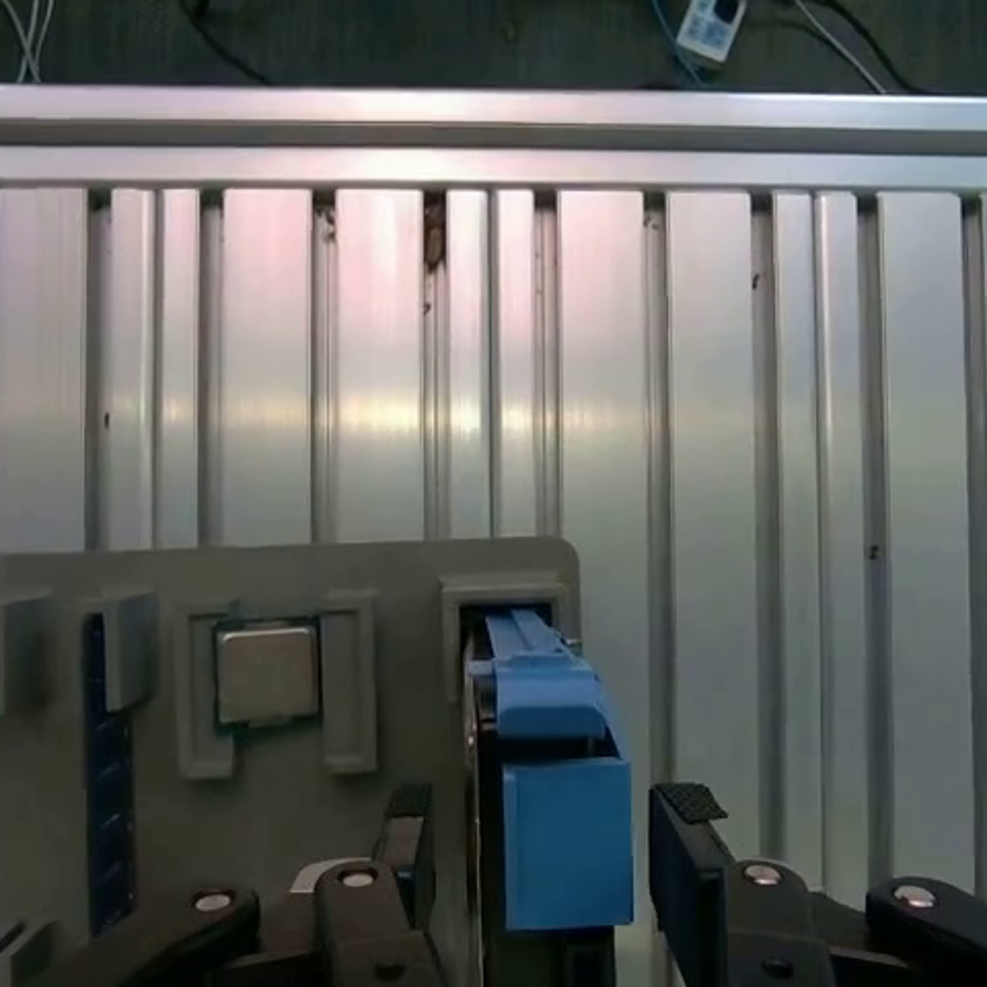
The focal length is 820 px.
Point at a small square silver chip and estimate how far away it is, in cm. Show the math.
Location: (266, 659)
Opposite edges: (216, 674), (315, 674)
Size in the image = 315 - 216 = 99 px
Real size ≈ 3.2 cm
Distance from the camera = focal length · real size / size in the image = 820 · 3.2 / 99 = 26.5 cm
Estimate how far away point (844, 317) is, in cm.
29.9
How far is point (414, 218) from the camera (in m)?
0.293
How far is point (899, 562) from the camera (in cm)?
29.6
